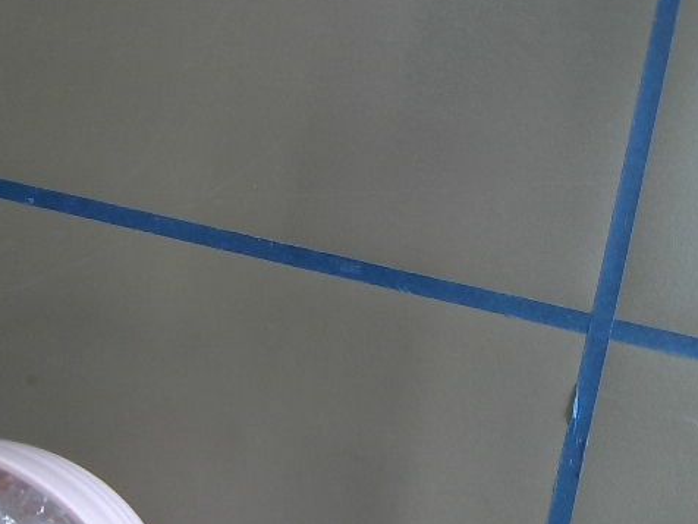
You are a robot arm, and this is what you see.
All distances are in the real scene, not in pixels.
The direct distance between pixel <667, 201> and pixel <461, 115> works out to 106 mm.
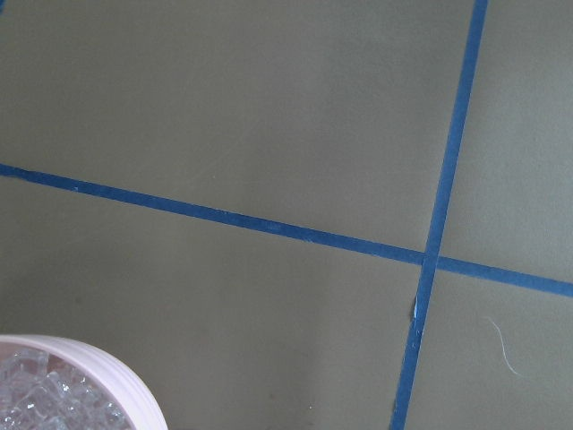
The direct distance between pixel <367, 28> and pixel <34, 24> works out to 284 mm.
